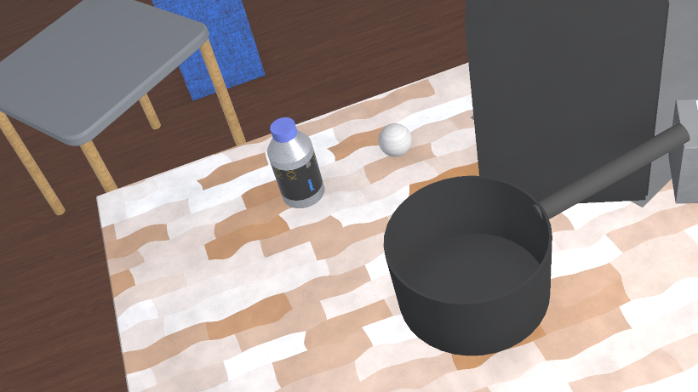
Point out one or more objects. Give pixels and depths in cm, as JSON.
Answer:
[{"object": "bottle", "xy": [294, 165], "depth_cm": 101.2}, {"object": "box", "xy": [691, 152], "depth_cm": 90.6}, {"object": "ball", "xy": [395, 139], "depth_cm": 106.8}, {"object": "pot", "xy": [488, 252], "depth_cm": 96.1}]

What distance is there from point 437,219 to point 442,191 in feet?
0.14

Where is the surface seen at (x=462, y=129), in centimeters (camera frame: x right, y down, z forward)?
(14.8, -8.7, 111.1)

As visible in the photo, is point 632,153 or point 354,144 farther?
point 354,144

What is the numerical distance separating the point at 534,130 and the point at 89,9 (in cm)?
154.0

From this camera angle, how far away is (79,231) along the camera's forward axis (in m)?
2.26

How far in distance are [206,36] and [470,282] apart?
1242 mm

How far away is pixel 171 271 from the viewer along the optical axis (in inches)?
40.65

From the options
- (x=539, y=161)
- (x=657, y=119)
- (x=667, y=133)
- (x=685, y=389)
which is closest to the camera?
(x=685, y=389)

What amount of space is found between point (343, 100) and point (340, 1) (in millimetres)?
501

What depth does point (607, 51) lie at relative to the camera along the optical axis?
0.83m

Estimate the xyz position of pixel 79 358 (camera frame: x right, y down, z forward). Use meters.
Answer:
(-0.627, 0.378, 1.974)

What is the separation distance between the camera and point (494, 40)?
83.3 cm

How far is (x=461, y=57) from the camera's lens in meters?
2.48

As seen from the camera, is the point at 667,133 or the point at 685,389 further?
the point at 667,133

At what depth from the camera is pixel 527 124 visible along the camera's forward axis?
909 millimetres

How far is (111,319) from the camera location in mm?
2037

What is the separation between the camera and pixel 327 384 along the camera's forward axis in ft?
2.91
